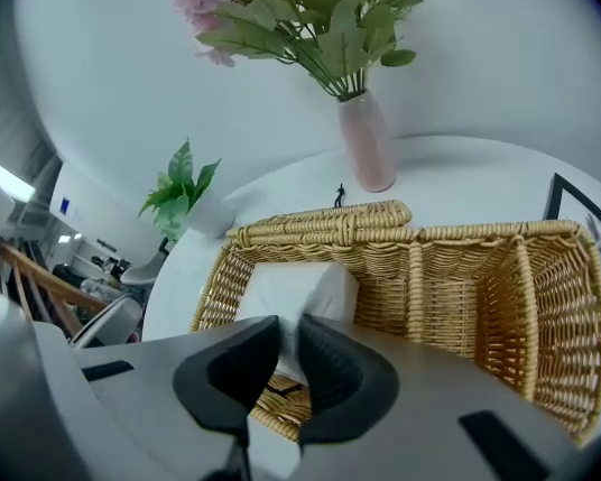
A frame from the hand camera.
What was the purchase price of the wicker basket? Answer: The photo cannot show that.
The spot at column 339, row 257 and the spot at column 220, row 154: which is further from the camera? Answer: The spot at column 220, row 154
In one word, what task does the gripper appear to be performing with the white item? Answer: Grasping.
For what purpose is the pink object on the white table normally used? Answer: It is a vase, which is normally used to hold and display flowers.
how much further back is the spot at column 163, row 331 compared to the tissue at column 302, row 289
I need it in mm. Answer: 195 mm
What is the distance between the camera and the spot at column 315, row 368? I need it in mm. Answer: 89 mm
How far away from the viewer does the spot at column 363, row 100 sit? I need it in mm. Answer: 133 mm
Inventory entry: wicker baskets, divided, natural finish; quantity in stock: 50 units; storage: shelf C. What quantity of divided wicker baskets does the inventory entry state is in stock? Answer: 50 units.
